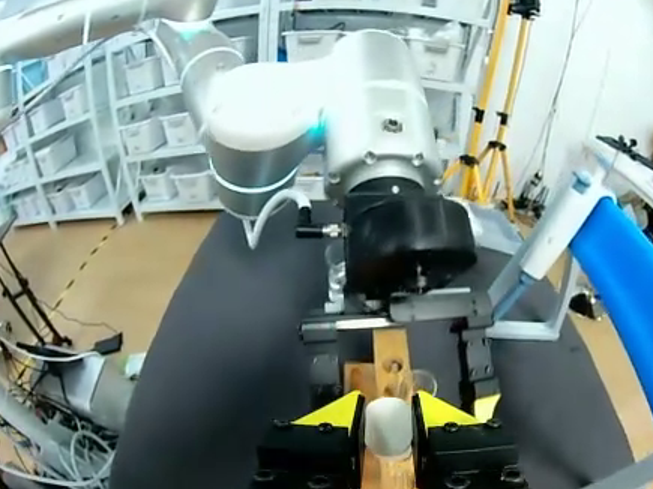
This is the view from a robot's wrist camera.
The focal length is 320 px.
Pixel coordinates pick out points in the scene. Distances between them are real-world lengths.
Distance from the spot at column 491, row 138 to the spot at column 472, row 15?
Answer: ~1.05 m
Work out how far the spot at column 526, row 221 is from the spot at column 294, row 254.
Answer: ~2.28 m
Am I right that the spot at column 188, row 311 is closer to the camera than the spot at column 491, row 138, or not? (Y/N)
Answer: Y
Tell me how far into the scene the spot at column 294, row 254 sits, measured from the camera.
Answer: ~0.58 m
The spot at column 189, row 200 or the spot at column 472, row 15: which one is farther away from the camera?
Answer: The spot at column 189, row 200
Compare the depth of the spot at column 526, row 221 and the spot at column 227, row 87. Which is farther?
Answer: The spot at column 526, row 221
